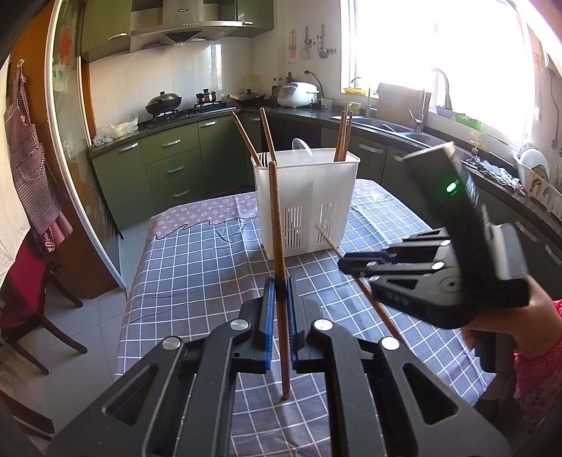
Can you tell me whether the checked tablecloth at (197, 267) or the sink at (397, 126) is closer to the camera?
checked tablecloth
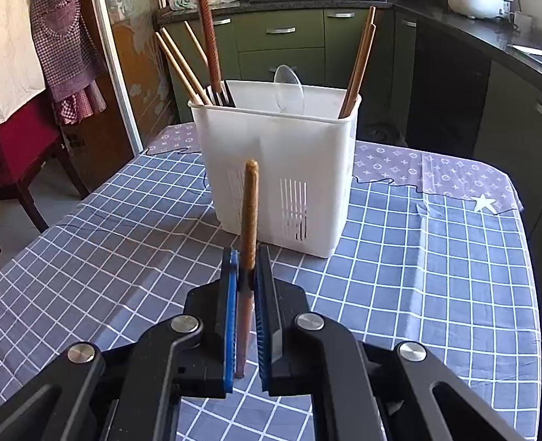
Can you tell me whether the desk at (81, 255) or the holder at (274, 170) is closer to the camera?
holder
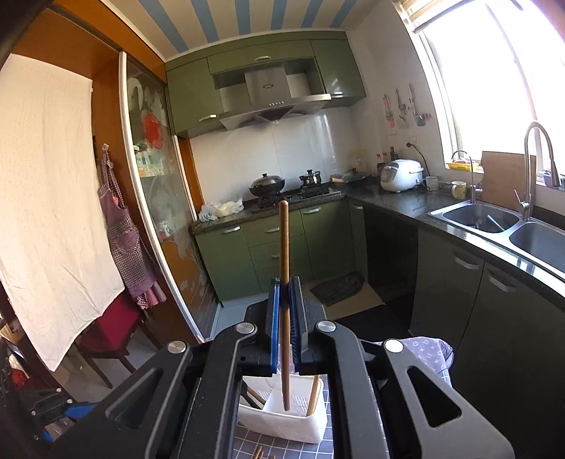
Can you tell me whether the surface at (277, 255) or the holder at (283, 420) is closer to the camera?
holder at (283, 420)
